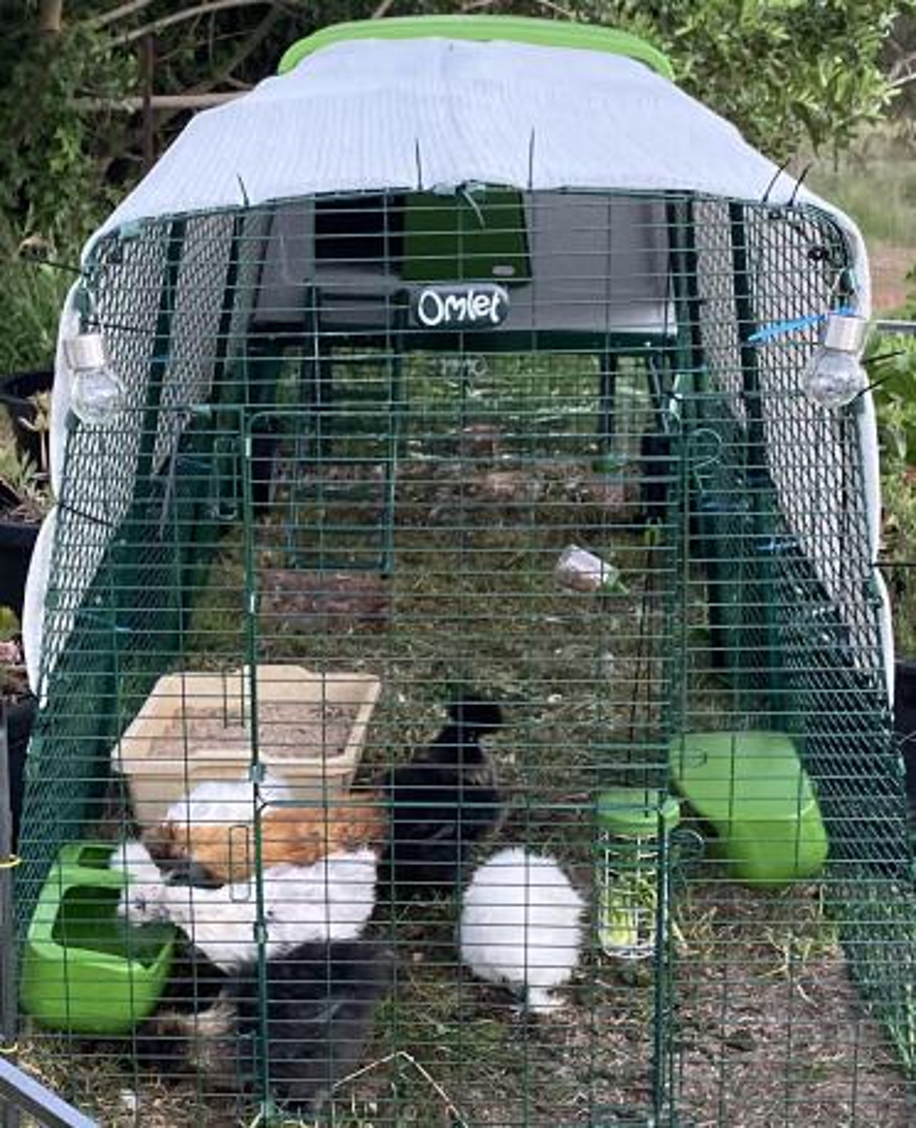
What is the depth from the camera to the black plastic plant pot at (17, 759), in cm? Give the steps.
Edges: (16, 697), (16, 848)
Physical span across the view ≈ 30.0 cm
Span in pixels = 848 - 697 = 151 px
Focal length ≈ 1770 px
Distance from the camera = focal length · physical span / span in pixels = 1770 · 30.0 / 151 = 351.7 cm
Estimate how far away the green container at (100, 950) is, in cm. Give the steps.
Edges: (96, 842), (96, 1035)
Physical span across the view ≈ 31.3 cm
Span in pixels = 1035 - 842 = 193 px
Distance from the camera = focal length · physical span / span in pixels = 1770 · 31.3 / 193 = 287.1 cm
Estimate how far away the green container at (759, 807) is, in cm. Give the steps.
Edges: (674, 785), (813, 786)
Physical span across the view ≈ 26.1 cm
Span in pixels = √((813 - 674)² + (786 - 785)²) = 139 px
Distance from the camera = focal length · physical span / span in pixels = 1770 · 26.1 / 139 = 332.4 cm
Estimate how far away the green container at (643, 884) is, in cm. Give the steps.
Edges: (638, 787), (638, 959)
Physical span across the view ≈ 29.4 cm
Span in pixels = 959 - 787 = 172 px
Distance from the camera = focal length · physical span / span in pixels = 1770 · 29.4 / 172 = 302.5 cm
